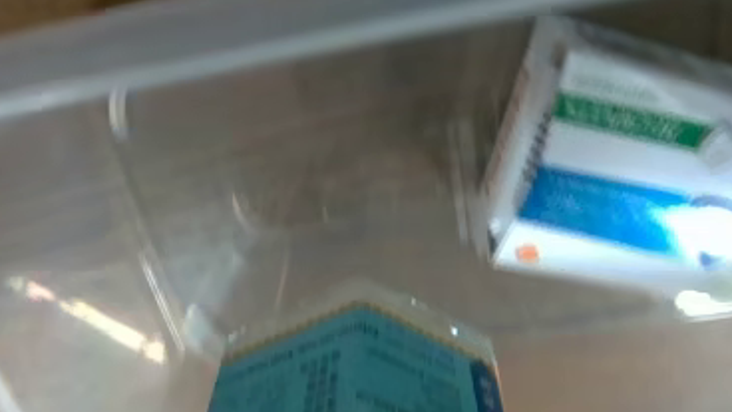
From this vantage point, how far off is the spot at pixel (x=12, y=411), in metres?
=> 0.215
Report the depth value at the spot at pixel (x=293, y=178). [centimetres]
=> 17.2
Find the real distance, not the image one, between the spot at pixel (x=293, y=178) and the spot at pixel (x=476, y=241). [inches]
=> 2.1
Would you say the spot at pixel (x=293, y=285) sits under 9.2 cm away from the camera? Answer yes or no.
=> No.
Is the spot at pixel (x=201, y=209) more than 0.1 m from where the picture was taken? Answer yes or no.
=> Yes.
